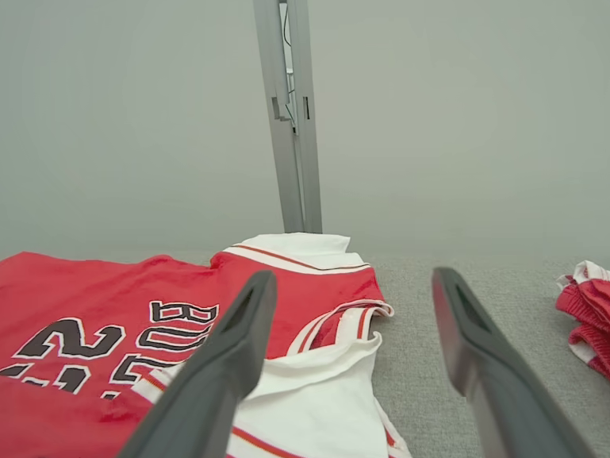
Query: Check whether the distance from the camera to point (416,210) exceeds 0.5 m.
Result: Yes.
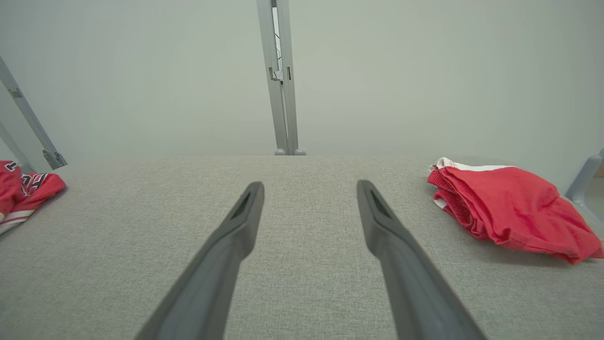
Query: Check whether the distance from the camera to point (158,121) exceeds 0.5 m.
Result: Yes.
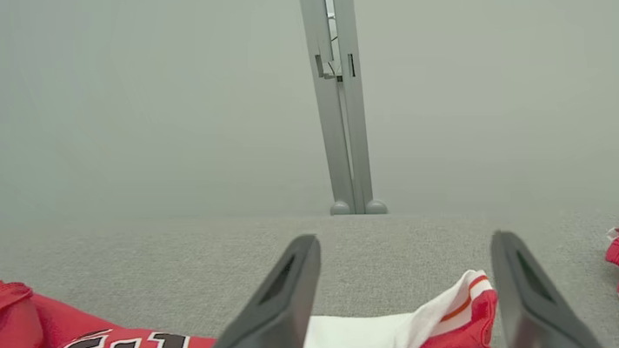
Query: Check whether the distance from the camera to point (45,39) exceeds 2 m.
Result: No.
